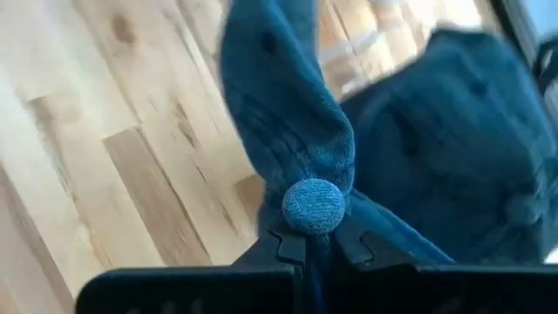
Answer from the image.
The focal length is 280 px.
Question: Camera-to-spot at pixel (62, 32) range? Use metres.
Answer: 0.295 m

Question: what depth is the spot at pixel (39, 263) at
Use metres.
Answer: 0.274 m

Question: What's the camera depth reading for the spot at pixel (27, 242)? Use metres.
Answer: 0.273 m

